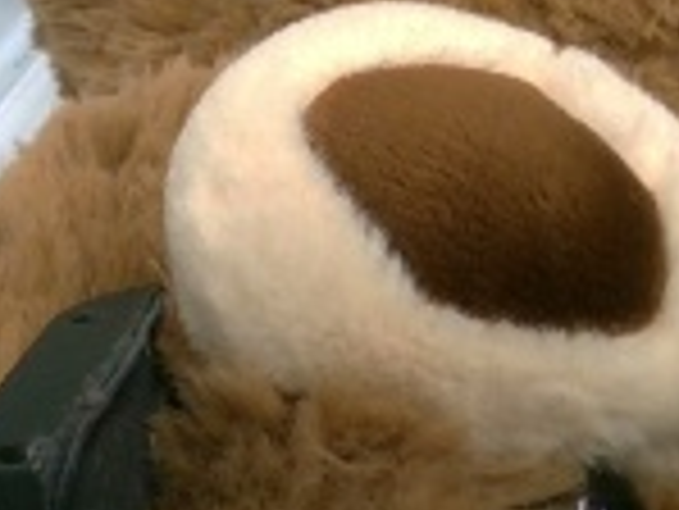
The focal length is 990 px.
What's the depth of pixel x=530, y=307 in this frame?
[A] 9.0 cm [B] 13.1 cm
A
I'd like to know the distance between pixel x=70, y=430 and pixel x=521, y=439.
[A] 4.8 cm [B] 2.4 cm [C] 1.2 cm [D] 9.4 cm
A
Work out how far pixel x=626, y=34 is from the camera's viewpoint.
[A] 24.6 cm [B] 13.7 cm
B
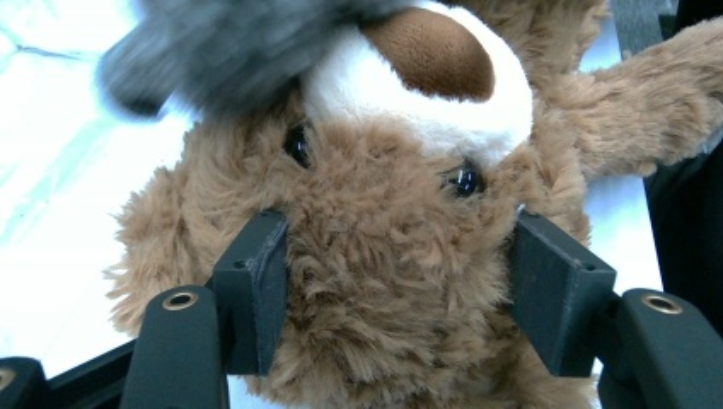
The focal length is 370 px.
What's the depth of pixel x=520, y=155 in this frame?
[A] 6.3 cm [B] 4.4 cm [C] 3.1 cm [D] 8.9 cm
D
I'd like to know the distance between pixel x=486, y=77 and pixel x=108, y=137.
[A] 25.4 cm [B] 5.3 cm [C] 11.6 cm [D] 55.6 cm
A
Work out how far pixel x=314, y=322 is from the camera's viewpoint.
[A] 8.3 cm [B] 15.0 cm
A
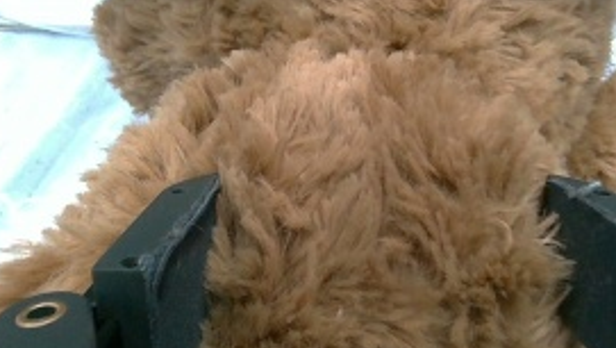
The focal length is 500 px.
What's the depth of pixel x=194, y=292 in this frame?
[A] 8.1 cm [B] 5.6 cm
A
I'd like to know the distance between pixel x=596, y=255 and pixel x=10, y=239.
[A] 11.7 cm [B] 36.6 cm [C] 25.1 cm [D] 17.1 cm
C
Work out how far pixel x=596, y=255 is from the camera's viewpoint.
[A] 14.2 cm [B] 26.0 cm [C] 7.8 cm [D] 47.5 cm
C
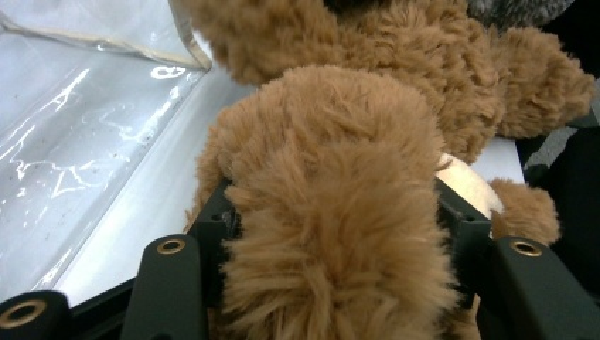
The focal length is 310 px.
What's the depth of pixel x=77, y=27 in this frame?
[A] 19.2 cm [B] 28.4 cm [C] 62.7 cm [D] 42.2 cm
B
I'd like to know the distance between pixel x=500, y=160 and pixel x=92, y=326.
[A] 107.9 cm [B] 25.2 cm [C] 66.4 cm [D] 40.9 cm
B
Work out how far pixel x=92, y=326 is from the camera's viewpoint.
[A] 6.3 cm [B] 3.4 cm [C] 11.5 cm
A
